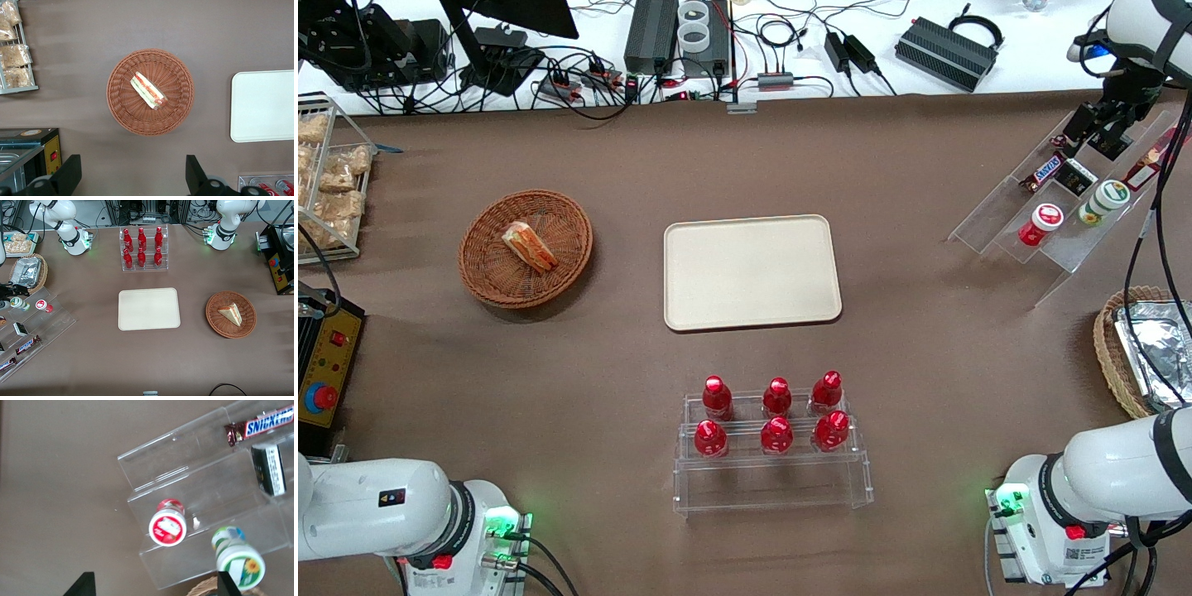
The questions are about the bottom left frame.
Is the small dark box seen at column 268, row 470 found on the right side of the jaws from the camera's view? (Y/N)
Y
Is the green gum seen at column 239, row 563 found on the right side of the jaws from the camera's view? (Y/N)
Y
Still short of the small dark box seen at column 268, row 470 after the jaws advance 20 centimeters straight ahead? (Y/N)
N
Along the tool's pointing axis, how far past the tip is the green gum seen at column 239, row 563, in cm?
9.0 centimeters
